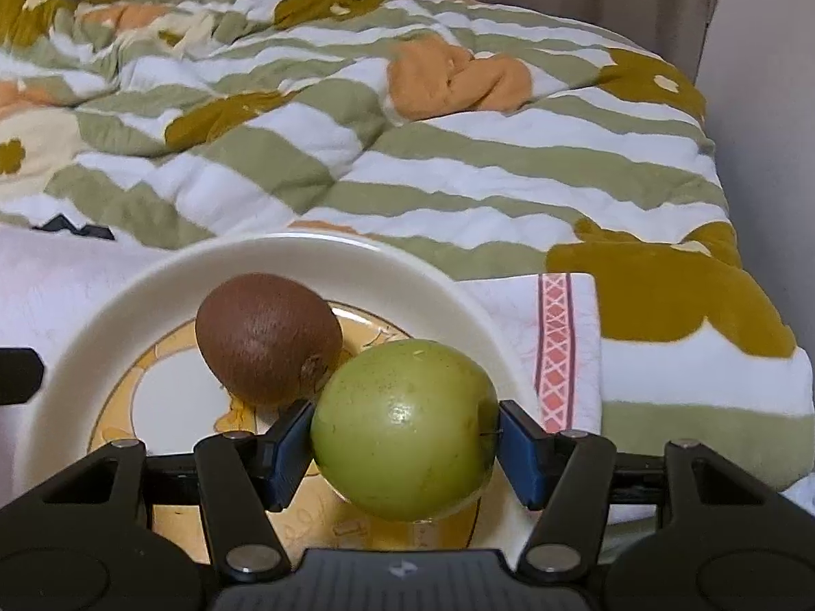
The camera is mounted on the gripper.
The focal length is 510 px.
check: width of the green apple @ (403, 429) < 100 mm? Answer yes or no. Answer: Yes
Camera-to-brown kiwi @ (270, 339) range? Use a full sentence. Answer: The camera sees the brown kiwi @ (270, 339) at a depth of 179 mm.
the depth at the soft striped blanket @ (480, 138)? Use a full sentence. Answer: The camera sees the soft striped blanket @ (480, 138) at a depth of 654 mm.
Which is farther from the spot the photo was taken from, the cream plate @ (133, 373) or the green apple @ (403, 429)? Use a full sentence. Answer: Of the two, the cream plate @ (133, 373) and the green apple @ (403, 429), the farther is the cream plate.
